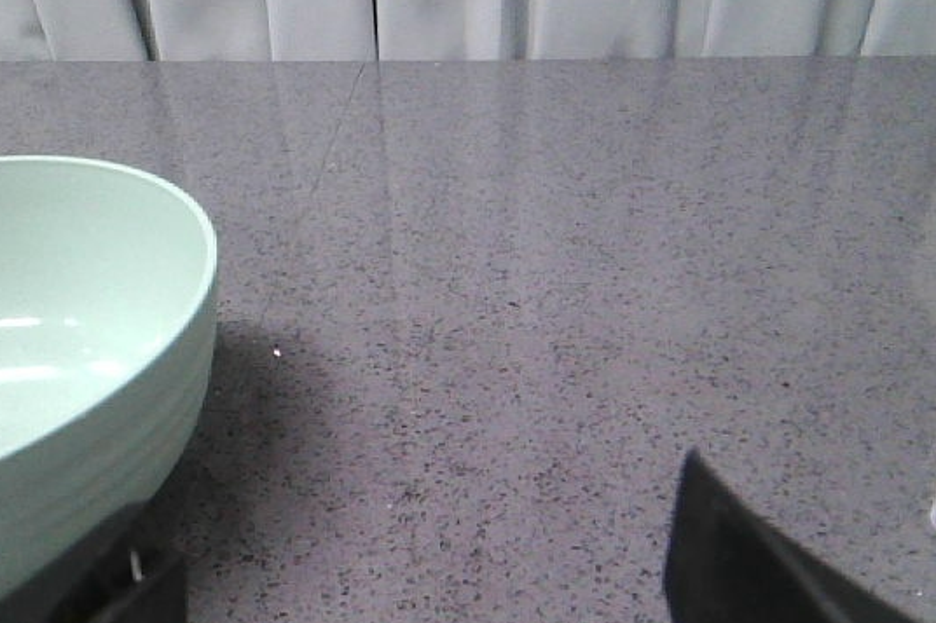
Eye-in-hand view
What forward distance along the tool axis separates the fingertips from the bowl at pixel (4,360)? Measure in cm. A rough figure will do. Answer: 24 cm.
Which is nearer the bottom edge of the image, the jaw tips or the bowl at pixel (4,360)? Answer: The jaw tips are nearer the bottom of the image than the bowl at pixel (4,360).
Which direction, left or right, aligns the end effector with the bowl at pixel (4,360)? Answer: Left for the bowl at pixel (4,360).
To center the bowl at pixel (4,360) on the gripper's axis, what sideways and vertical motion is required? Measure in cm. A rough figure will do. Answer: It's 17 cm to the left and 7 cm down in the gripper's frame.
